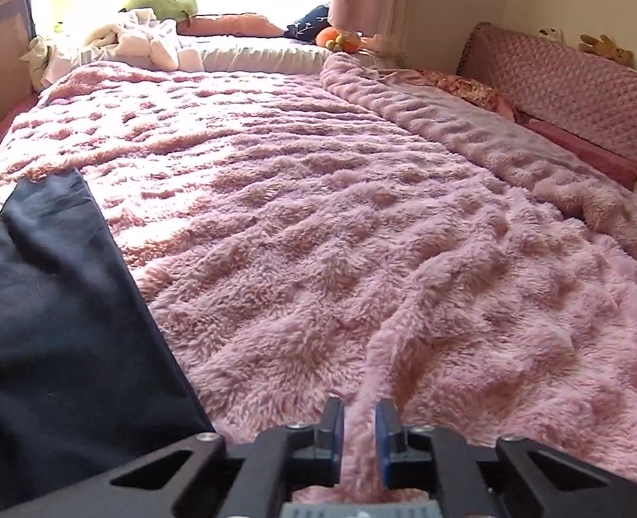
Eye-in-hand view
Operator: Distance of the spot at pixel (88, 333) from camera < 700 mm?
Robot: Yes
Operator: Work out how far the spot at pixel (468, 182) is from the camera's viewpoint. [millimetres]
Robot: Approximately 697 mm
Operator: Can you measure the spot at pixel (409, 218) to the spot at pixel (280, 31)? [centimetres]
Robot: Approximately 180 cm
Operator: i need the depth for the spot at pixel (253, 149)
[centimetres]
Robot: Approximately 66 cm
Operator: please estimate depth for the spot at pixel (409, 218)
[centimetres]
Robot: Approximately 51 cm
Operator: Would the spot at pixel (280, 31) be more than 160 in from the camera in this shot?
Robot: No
